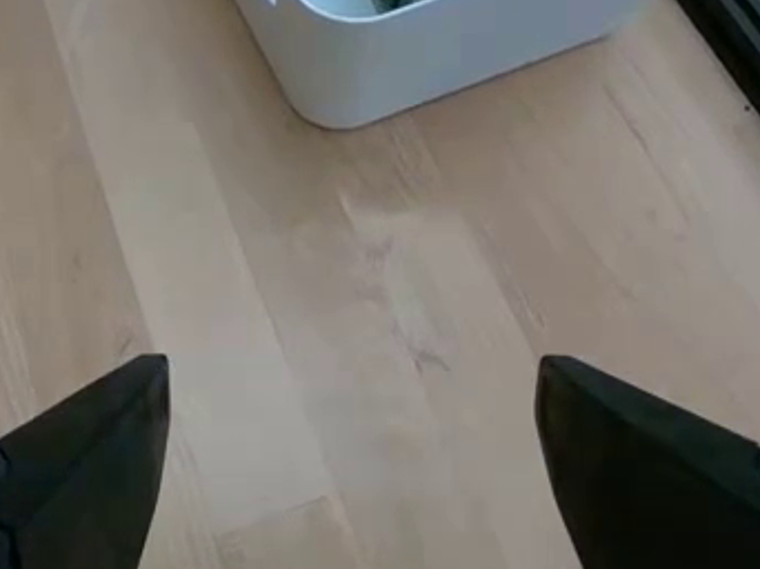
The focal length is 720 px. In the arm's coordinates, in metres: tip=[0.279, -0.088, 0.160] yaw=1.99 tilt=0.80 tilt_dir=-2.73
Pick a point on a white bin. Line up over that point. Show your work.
White bin: pixel (363, 63)
Spot straight below the gripper: (315, 506)
Gap right in the picture: about 0.018 m
Gap up in the picture: about 0.151 m
Picture right, in the arm's axes = (cos(yaw), sin(yaw)) = (cos(1.99), sin(1.99)) = (-0.407, 0.913)
Picture up, in the arm's axes = (-sin(yaw), cos(yaw)) = (-0.913, -0.407)
Move = gap right * picture right + gap up * picture up = 0.018 * (-0.407, 0.913) + 0.151 * (-0.913, -0.407) = (-0.145, -0.045) m
Target = tip + move = (0.279, -0.088) + (-0.145, -0.045) = (0.134, -0.133) m
Length of the move = sqrt((-0.145)^2 + (-0.045)^2) = 0.152 m
Lined up before the move (within 0.02 m)? 0.152 >= 0.02, so no
